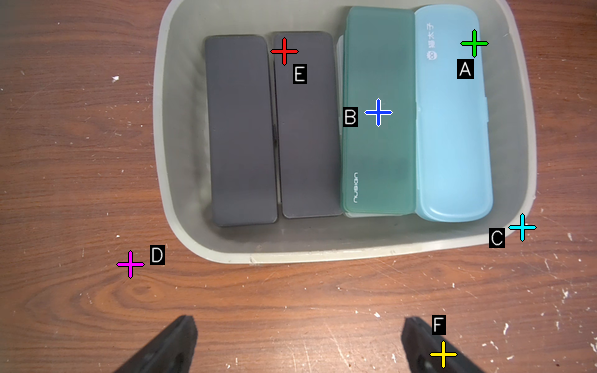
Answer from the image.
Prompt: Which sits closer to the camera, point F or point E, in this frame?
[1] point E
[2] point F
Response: 2

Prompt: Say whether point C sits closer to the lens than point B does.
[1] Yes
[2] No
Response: 2

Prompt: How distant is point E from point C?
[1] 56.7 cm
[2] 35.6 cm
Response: 2

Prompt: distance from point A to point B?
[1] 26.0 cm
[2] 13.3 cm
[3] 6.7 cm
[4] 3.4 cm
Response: 2

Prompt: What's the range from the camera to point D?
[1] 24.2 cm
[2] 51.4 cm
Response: 1

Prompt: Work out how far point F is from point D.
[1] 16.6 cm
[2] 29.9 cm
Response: 2

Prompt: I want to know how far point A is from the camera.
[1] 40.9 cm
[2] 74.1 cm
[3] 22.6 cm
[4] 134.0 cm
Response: 3

